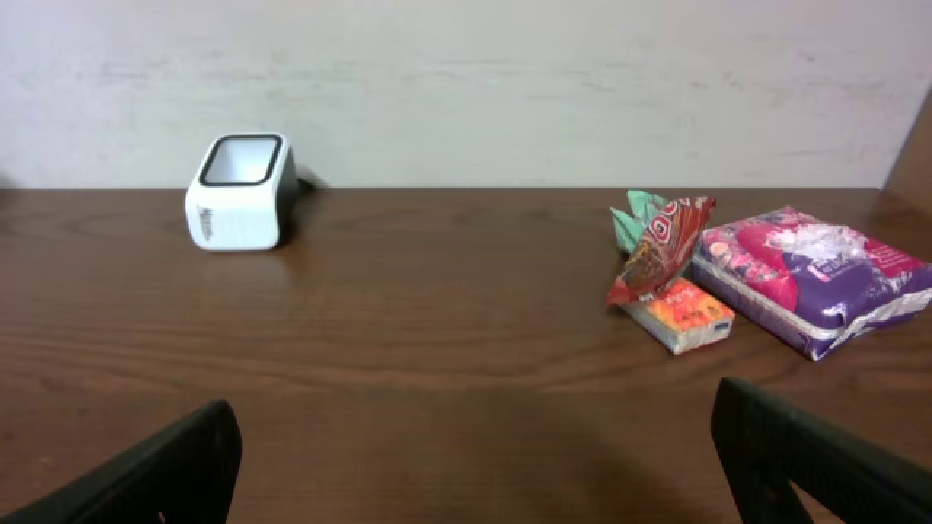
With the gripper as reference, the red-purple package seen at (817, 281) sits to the right.
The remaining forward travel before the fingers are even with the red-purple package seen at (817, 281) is 22.9cm.
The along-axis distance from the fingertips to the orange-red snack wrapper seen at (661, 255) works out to 27.2cm.
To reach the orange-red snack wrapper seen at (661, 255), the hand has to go right.
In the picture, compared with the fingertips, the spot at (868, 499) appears lower.
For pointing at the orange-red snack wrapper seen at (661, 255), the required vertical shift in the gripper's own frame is down.
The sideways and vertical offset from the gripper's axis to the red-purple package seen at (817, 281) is 25.4cm right and 8.2cm down.
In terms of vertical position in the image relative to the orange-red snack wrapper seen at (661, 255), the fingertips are further down.
